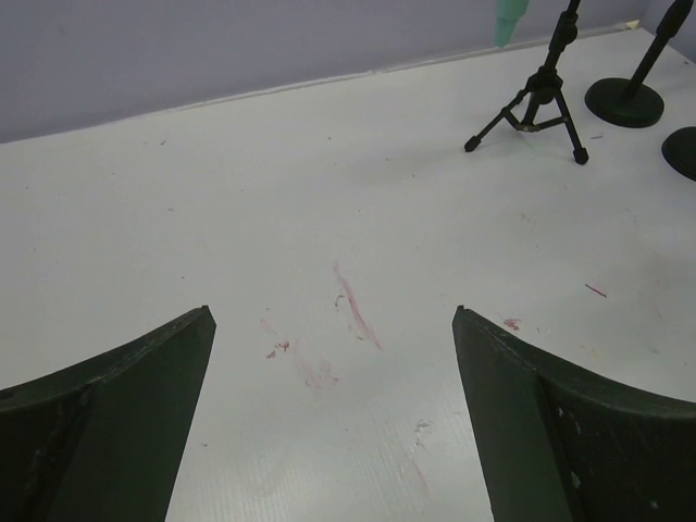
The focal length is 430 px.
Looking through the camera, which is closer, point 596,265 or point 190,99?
point 596,265

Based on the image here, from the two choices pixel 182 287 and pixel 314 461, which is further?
pixel 182 287

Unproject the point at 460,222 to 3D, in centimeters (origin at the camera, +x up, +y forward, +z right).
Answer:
(5.2, 51.0, 13.1)

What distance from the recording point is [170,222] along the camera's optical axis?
50.6 centimetres

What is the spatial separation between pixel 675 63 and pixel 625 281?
51.2 centimetres

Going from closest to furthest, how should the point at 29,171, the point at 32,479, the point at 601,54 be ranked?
the point at 32,479 → the point at 29,171 → the point at 601,54

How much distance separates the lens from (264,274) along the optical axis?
0.465 m

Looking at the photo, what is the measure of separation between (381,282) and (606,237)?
0.276m

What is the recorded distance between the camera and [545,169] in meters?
0.566

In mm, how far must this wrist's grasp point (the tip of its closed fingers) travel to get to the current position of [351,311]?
292

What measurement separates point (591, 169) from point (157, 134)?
601 mm

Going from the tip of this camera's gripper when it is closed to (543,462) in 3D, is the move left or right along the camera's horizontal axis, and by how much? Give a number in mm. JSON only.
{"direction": "right", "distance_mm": 44}

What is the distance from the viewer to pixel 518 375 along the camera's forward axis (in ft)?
0.309

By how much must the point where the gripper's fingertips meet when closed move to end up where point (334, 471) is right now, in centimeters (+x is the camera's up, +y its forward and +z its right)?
(-15.2, 20.2, -0.7)

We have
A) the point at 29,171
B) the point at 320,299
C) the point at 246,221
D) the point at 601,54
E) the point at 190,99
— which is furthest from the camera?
the point at 601,54

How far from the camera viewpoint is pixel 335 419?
1.234ft

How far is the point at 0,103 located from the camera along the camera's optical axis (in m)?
0.557

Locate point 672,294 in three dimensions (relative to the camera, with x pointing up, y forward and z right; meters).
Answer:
(-0.030, 0.454, 0.347)

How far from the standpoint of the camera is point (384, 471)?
352 millimetres

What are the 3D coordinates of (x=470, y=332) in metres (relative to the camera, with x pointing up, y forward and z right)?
(-0.020, 0.130, 0.037)

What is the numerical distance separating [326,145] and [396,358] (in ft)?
1.056

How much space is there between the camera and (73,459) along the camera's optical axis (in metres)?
0.075

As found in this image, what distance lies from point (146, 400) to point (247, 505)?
11.27 inches

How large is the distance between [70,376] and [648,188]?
65.0 centimetres

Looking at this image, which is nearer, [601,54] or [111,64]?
[111,64]

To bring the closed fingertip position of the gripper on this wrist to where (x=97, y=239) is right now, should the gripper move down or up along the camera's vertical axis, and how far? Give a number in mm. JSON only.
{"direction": "up", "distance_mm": 49}

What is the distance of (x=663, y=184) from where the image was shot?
55.1 cm
